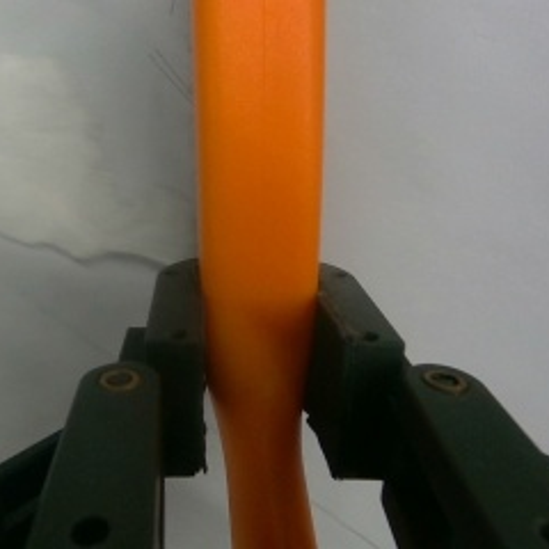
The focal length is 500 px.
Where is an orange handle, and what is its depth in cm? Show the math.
Position in the image: (261, 172)
Opposite edges: (200, 274), (316, 274)
Apparent size = 316 − 200 = 116 px
True size ≈ 2.1 cm
Distance = focal length × true size / apparent size = 500 × 2.1 / 116 = 9.1 cm
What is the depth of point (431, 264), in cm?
16.5
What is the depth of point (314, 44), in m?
0.079
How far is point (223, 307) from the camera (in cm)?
8.9
